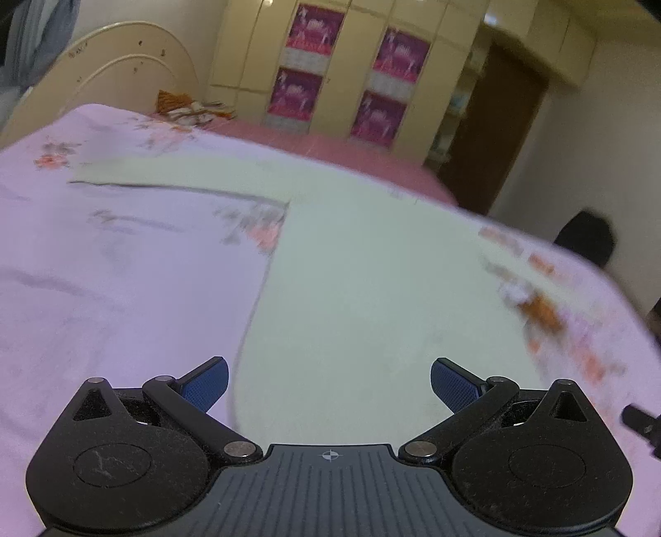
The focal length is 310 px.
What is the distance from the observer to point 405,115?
2.412 meters

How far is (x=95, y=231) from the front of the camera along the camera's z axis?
0.969 feet

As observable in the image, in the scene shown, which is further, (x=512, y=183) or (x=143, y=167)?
(x=512, y=183)

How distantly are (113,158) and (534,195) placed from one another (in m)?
3.618

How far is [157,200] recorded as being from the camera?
379 mm

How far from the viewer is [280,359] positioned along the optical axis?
0.826 feet

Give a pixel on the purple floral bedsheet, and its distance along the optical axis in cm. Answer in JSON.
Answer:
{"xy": [103, 289], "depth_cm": 24.2}

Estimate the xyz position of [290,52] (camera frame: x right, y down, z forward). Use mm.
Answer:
(-338, -1984, 2045)

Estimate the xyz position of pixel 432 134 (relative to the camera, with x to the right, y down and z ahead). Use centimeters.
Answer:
(95.1, -141.3, 251.8)

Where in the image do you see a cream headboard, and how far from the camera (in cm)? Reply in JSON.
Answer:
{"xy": [120, 78], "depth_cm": 101.0}

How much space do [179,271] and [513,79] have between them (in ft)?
12.290

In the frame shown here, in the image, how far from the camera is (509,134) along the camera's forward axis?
2792 mm

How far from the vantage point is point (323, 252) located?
0.394 metres

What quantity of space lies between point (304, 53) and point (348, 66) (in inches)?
15.54

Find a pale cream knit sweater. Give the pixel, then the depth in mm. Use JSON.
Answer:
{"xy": [372, 281], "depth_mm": 377}

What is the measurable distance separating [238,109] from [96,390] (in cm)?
291.2

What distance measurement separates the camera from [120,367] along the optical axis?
7.67 inches

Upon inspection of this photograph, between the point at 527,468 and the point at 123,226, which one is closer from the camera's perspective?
the point at 527,468

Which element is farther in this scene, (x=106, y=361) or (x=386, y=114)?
(x=386, y=114)

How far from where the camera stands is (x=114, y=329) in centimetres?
21.6
